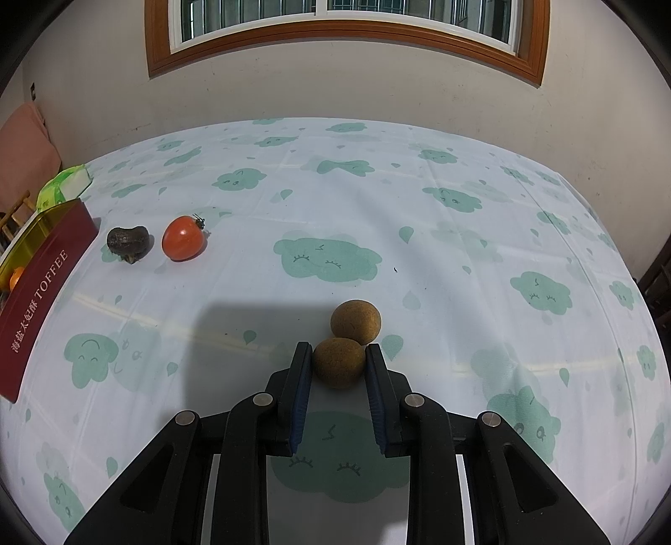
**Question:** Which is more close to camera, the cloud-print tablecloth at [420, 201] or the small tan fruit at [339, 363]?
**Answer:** small tan fruit

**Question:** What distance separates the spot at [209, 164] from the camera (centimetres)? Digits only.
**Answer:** 28.7

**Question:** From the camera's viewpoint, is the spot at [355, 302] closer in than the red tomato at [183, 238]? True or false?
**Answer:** True.

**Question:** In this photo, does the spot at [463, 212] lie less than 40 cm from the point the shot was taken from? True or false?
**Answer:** True.

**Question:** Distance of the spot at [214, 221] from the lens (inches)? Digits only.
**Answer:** 8.0

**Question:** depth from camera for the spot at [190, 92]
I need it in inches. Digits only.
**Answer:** 28.0

